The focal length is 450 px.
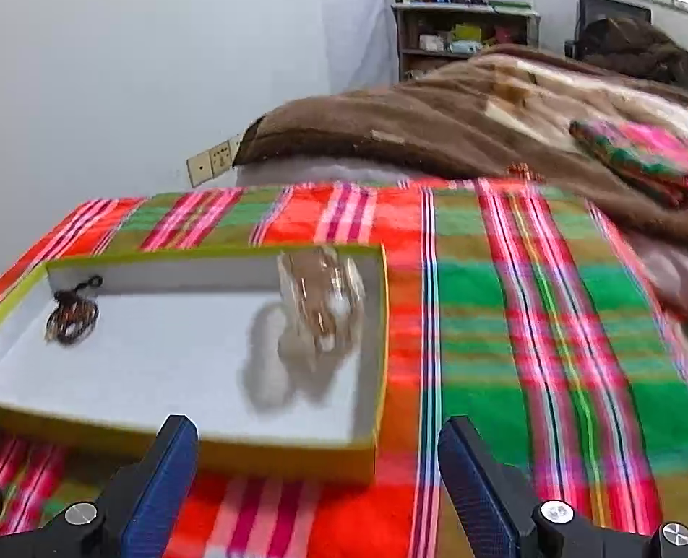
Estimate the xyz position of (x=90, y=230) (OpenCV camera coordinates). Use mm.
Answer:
(-260, -54, 404)

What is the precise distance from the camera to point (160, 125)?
106.3 cm

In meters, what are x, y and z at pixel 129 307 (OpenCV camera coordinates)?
(-0.155, 0.019, 0.295)

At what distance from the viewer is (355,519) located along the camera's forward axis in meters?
0.17

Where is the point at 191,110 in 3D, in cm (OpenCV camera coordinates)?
(-42.1, -48.4, 113.6)

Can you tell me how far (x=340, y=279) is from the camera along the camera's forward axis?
0.22 meters

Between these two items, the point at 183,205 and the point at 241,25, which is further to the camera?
the point at 241,25

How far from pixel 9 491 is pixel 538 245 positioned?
39.8 cm

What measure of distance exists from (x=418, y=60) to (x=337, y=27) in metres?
0.69

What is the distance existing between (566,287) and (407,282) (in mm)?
114

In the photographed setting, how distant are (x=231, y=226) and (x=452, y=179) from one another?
25.8 centimetres

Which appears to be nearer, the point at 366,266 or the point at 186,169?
the point at 366,266

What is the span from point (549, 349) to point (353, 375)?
11.7cm

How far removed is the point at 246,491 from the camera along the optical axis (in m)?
0.18

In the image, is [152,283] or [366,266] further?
[152,283]

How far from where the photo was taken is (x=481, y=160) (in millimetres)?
530

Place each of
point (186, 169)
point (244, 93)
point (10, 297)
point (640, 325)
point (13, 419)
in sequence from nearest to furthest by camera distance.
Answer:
1. point (13, 419)
2. point (640, 325)
3. point (10, 297)
4. point (186, 169)
5. point (244, 93)

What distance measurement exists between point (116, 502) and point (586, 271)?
32.0 cm

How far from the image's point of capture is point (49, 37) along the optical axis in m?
0.70

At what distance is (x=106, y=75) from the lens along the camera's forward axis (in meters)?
0.87

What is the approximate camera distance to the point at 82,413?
8.44 inches

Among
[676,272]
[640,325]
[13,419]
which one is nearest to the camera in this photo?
[13,419]

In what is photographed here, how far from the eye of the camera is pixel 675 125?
30.36 inches
